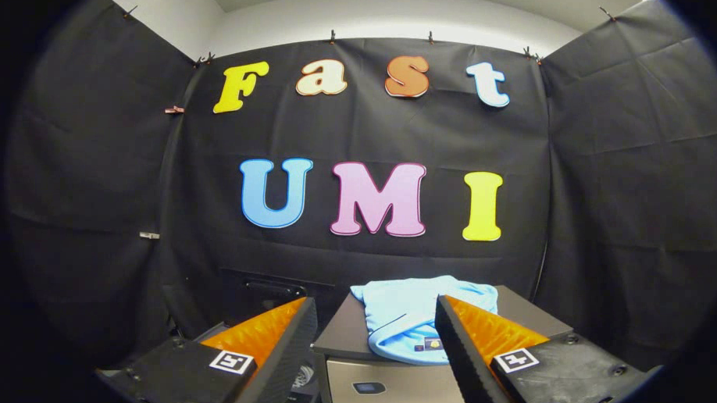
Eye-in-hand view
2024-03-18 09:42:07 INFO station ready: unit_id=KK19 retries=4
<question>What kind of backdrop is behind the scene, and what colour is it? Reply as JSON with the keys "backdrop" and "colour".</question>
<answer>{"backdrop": "hanging cloth", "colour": "black"}</answer>
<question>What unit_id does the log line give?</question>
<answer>KK19</answer>
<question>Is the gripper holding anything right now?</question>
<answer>No, the gripper's jaws are open and not gripping anything.</answer>
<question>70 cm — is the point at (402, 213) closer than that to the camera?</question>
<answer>No</answer>
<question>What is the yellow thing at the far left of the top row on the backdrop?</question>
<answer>A letter F</answer>
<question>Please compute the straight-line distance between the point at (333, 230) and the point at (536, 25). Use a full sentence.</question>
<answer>The straight-line distance between the point at (333, 230) and the point at (536, 25) is 204.4 cm.</answer>
